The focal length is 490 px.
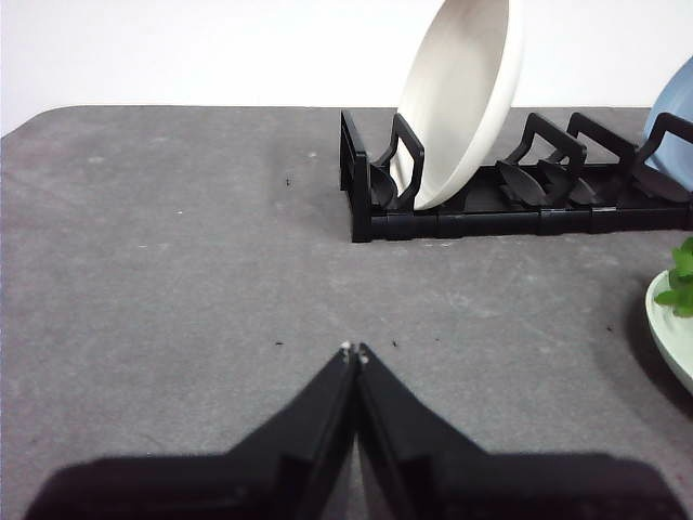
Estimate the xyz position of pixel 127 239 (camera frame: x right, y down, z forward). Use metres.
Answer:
(-0.187, -0.017, 0.406)

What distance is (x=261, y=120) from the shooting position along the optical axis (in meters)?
0.668

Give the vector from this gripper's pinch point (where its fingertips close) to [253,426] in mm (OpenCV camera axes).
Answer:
(-54, 57, 135)

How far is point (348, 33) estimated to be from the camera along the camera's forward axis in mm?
695

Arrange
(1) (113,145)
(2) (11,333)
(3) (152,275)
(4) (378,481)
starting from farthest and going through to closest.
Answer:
1. (1) (113,145)
2. (3) (152,275)
3. (2) (11,333)
4. (4) (378,481)

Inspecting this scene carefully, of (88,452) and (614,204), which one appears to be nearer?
(88,452)

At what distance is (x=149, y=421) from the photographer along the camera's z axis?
25.9 cm

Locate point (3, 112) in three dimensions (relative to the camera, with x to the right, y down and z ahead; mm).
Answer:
(-498, -211, 698)

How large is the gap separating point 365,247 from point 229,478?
0.359m

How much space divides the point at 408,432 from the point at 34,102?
807 millimetres

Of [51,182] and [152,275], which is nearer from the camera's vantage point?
[152,275]

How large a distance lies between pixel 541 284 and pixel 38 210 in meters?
0.435

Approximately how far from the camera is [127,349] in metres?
0.301

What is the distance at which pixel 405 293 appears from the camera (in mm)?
362

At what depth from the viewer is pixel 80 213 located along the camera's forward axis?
43.9 cm

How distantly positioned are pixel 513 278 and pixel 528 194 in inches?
4.79

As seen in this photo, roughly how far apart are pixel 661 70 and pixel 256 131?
2.094ft

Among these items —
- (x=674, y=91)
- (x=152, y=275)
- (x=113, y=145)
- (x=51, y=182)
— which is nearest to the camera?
(x=152, y=275)

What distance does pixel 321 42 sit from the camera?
69.7cm

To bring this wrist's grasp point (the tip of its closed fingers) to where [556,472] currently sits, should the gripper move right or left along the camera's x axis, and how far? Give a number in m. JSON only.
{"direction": "right", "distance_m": 0.021}

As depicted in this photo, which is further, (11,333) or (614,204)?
(614,204)

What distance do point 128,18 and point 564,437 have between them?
0.706 metres

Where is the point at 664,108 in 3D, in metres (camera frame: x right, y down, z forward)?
(0.331, -0.163, 0.528)

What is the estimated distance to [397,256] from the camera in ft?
1.319

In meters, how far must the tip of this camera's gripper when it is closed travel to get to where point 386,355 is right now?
0.187

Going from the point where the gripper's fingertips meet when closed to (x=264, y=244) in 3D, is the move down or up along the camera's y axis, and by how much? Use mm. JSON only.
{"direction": "up", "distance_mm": 43}

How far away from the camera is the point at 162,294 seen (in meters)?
0.347
